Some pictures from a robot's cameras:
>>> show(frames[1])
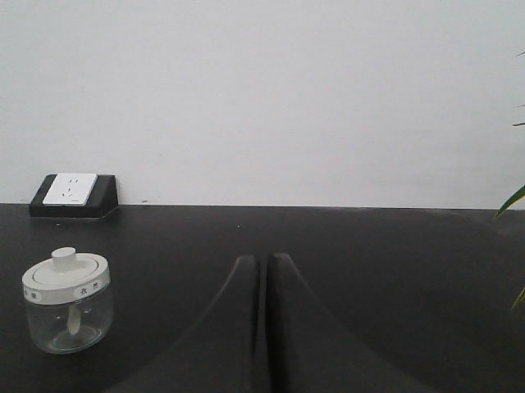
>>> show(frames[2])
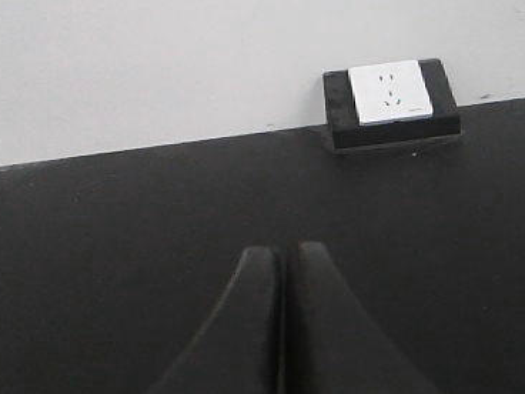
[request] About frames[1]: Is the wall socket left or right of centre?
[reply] Left.
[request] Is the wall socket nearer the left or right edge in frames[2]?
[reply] Right.
